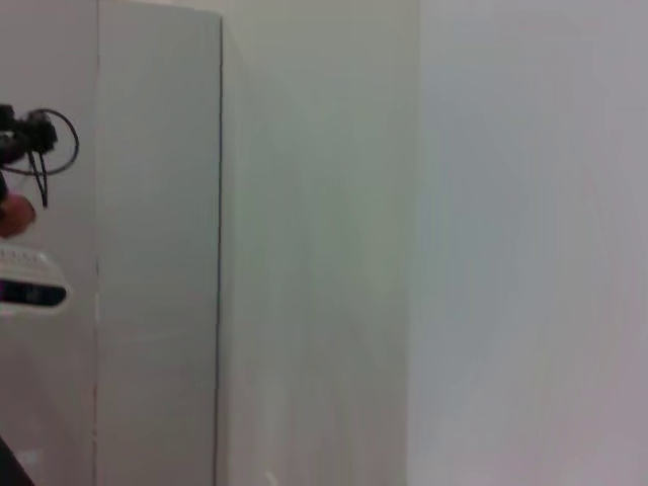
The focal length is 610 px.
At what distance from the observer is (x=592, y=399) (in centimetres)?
53.3

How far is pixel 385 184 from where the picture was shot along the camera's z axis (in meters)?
1.054

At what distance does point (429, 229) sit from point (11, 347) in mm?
1422

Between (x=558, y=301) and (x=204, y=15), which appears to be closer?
(x=558, y=301)

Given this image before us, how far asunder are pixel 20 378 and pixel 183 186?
70.3 cm

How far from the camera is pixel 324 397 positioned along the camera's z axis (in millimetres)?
1276

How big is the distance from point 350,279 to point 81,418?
42.93 inches

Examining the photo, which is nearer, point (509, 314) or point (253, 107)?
point (509, 314)

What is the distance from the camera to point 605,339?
0.519 meters

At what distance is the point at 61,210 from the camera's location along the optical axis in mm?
1728

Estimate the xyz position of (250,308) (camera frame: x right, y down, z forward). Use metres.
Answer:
(-0.219, 0.173, 1.674)

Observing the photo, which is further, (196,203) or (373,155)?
(196,203)

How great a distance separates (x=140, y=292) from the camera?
1844mm

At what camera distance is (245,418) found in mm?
1719

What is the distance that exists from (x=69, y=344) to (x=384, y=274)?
112.9 centimetres

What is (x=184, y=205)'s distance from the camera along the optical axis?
1.867 m

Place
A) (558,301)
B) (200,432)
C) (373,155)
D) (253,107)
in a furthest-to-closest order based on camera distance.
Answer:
(200,432) > (253,107) > (373,155) > (558,301)

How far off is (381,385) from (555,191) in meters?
0.603

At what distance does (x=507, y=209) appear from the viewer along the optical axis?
618 millimetres

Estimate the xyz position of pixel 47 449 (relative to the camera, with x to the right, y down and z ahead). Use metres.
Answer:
(-0.813, 0.585, 1.774)

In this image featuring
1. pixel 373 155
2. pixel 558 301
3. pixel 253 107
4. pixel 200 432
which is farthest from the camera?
pixel 200 432

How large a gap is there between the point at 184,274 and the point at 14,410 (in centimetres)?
59.2

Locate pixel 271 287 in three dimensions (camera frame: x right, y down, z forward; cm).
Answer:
(-14.8, 10.6, 153.5)
